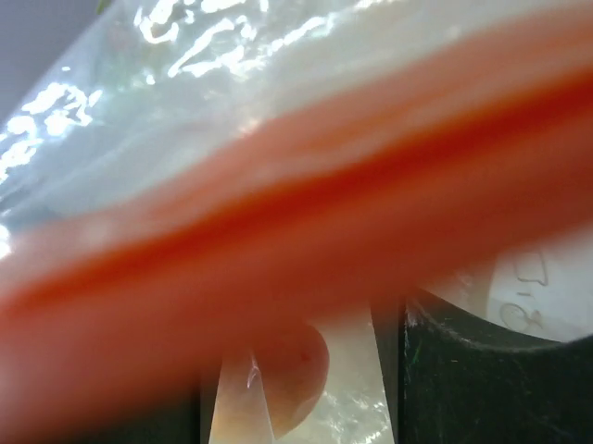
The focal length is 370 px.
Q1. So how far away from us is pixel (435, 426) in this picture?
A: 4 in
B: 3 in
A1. B

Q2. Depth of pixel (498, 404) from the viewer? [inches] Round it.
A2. 2 in

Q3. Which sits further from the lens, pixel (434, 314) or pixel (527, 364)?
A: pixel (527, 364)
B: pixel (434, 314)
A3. B

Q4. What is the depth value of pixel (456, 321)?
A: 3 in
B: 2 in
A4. A

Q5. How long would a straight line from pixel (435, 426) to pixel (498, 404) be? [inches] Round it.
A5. 1 in

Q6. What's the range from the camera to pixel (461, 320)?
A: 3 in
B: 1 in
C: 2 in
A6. A

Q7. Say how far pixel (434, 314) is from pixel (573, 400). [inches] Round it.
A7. 2 in

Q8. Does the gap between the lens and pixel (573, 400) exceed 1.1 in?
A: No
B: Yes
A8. B

